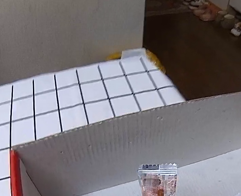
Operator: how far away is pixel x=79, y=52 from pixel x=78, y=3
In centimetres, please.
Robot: It's about 24.8 cm.
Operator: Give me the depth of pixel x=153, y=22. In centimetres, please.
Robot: Close to 220.5 cm.
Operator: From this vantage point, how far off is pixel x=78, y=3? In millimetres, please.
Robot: The camera is 1023 mm from pixel x=78, y=3.
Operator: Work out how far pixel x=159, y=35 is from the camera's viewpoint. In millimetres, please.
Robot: 2017 mm or so.
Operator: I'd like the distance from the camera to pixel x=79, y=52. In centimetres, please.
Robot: Estimated at 118.6 cm.
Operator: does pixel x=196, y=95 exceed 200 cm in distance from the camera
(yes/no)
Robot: no
